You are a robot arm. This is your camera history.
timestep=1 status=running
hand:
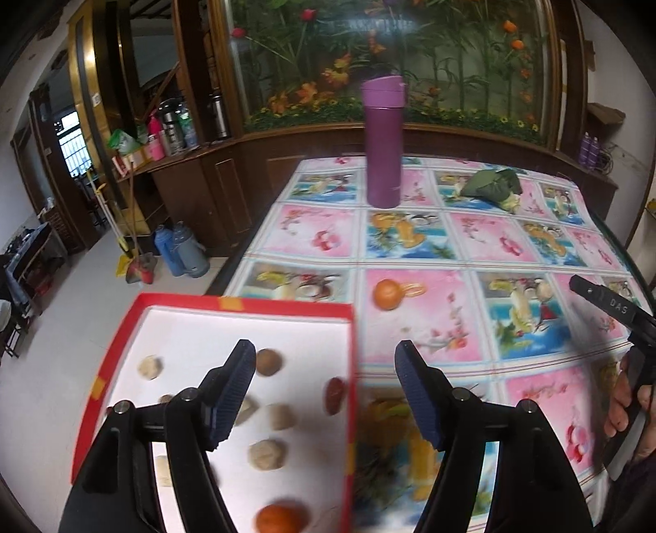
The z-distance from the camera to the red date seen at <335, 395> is 0.186 meters.
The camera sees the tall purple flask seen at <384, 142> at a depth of 0.334 meters.
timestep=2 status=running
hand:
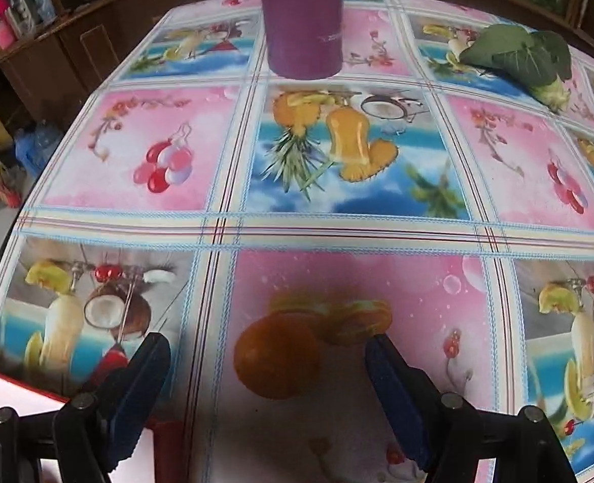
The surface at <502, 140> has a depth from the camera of 0.189 meters.
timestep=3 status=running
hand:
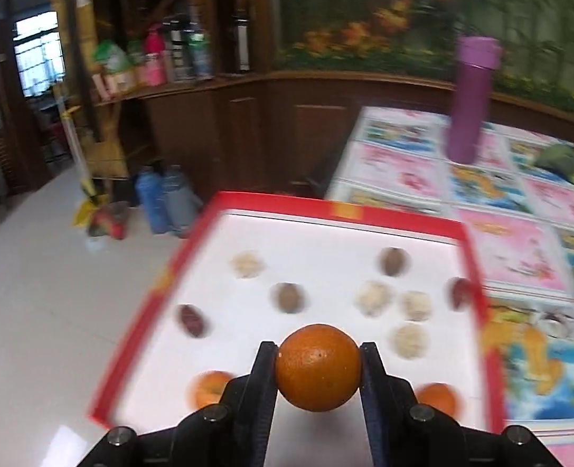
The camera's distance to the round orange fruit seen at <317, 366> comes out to 0.096 meters.
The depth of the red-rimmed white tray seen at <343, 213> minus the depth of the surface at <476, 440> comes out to 0.269 meters.
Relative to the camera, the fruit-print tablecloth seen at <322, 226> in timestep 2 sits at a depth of 0.154 meters.
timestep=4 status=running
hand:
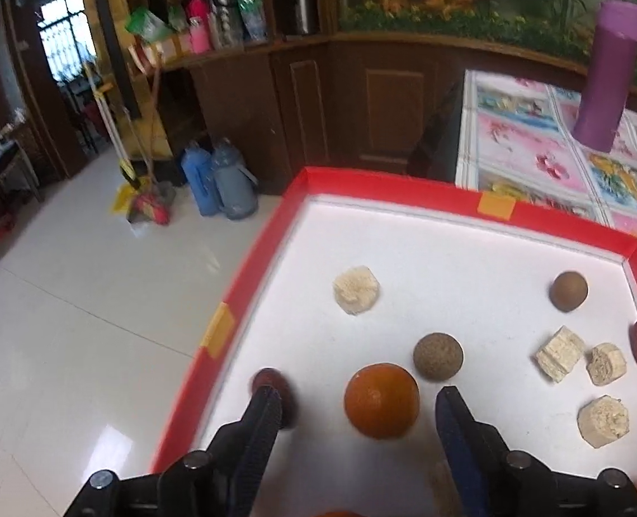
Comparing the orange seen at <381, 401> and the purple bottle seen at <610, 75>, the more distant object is the purple bottle.
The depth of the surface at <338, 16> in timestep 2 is 0.189 meters.
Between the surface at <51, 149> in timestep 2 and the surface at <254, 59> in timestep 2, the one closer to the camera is the surface at <254, 59> in timestep 2.
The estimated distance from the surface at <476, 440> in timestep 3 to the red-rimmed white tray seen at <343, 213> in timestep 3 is 0.278 meters.
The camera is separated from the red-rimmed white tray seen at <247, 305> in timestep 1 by 0.245 meters.
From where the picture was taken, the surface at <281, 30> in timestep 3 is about 1.303 meters away.
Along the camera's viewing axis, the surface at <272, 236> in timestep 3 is 0.325 meters out.
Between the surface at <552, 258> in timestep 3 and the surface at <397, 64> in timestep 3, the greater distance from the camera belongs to the surface at <397, 64> in timestep 3.
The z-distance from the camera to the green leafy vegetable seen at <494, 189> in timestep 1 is 0.378 meters.
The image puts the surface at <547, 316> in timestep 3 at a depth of 0.227 meters.
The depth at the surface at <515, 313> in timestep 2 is 0.126 meters.
